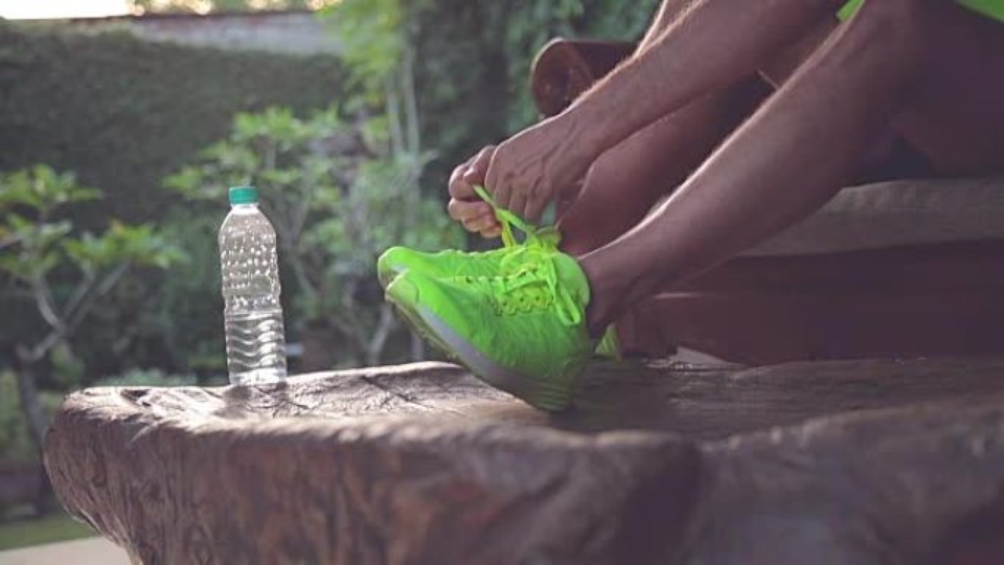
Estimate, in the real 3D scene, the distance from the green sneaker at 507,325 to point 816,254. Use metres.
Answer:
It's about 0.98m.
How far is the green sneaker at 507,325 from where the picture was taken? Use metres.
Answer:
2.43m or so.
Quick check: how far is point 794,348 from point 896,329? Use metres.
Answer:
About 0.18m, straight-line.
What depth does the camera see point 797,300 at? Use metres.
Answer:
It's roughly 3.25m from the lens.
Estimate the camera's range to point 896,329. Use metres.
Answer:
Approximately 3.10m.
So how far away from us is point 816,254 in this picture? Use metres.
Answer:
The camera is 3.26m from point 816,254.
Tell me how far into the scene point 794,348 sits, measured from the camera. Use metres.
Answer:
Roughly 3.20m.
